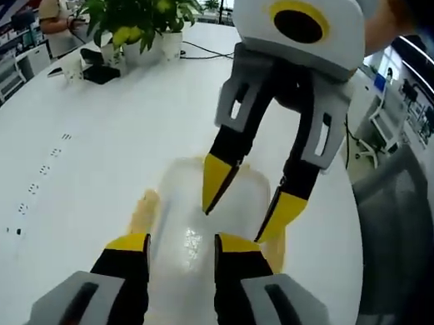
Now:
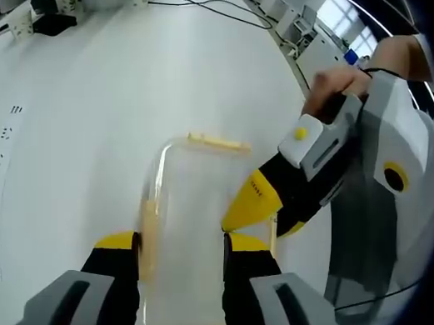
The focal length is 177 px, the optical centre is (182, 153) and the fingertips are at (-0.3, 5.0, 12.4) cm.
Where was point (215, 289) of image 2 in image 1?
[210, 291]
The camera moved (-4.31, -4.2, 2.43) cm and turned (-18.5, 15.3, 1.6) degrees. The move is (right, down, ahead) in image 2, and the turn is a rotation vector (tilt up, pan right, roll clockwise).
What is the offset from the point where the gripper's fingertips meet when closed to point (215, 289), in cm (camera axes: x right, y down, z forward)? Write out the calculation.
Match in image 1: (210, 291)
Lens distortion: too large to triangulate
Depth by eye ≈ 16.3 cm
Right of the camera ≈ 4.0 cm
Down from the camera ≈ 16.3 cm
From the fingertips = (right, down, depth) - fingertips = (4.0, 16.3, 16.3) - (-0.3, 5.0, 12.4) = (4.3, 11.3, 3.9) cm
Is that point where the fingertips would close? no
